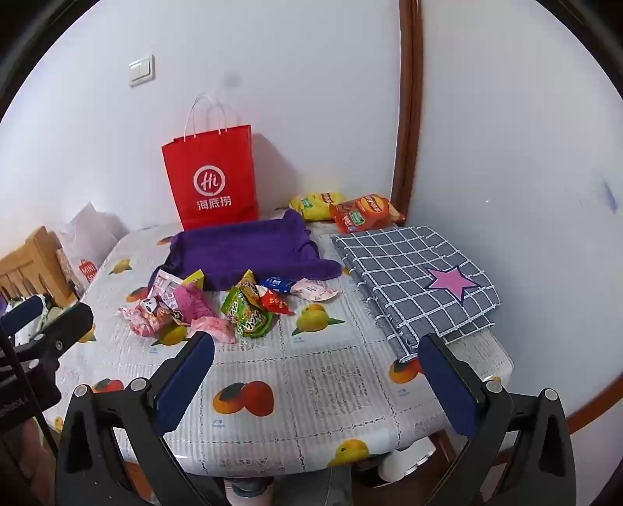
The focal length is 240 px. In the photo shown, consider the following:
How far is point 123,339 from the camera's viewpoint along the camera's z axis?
12.62 inches

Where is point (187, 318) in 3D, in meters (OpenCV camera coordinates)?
(-0.212, 0.089, 0.350)

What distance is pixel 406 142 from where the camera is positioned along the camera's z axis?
2.185 feet

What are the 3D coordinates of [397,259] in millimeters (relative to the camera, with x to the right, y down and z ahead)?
(171, -10, 483)

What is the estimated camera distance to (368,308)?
1.335 ft

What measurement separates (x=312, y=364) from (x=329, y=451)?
12.8 cm

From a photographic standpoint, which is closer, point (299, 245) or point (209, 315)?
point (209, 315)

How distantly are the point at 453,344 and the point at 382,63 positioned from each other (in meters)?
0.77

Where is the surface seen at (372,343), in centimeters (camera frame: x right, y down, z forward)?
(8.7, 12.0, 34.4)

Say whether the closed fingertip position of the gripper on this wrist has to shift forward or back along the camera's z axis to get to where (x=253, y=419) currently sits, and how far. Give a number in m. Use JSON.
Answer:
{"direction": "forward", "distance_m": 0.117}

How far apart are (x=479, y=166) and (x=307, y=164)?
495 mm

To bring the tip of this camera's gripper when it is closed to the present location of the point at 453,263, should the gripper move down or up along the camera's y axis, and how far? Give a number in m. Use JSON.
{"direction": "up", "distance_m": 0.039}

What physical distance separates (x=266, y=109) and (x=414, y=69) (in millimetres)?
474

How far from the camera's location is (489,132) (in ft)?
1.19

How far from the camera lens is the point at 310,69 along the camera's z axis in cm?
50.8

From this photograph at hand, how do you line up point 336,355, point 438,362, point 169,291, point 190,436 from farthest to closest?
point 169,291 → point 336,355 → point 190,436 → point 438,362

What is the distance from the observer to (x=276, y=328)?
37.3 centimetres

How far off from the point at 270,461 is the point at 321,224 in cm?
57.2

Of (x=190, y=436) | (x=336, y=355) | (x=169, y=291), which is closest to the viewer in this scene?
(x=190, y=436)

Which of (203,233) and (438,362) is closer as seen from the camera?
(438,362)

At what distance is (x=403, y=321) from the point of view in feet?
1.11

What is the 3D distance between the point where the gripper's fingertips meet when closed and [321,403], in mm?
199

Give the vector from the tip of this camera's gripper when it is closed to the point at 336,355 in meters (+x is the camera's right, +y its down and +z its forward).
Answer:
(0.029, 0.095, 0.199)

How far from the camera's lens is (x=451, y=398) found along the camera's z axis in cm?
6.9

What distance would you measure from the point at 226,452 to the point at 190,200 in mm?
581

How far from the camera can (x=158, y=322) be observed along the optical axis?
0.33 m
